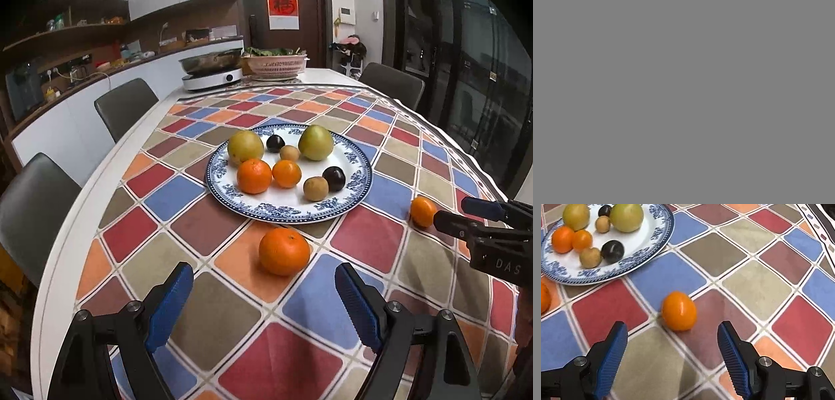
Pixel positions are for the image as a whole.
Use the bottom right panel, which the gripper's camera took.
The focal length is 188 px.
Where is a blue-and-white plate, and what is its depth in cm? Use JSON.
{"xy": [660, 234], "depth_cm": 24.7}
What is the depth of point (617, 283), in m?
0.210
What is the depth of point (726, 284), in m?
0.206
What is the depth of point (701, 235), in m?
0.265
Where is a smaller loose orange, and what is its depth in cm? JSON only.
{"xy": [678, 311], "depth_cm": 15.6}
